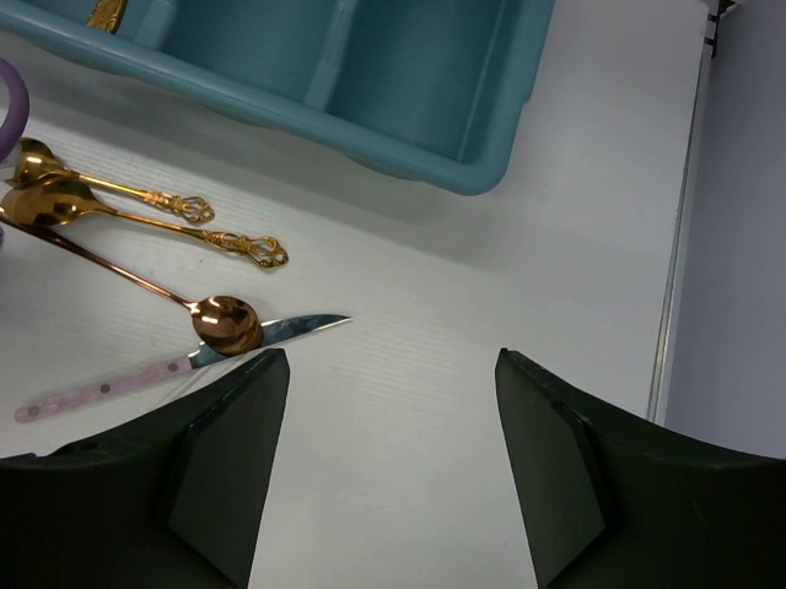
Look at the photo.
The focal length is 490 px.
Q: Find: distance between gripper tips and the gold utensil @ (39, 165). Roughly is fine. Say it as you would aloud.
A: thirteen inches
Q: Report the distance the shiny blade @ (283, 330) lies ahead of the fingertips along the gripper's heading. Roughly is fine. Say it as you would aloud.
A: five inches
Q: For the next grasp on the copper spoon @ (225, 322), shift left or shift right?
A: left
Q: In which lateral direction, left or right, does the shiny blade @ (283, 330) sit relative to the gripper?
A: left
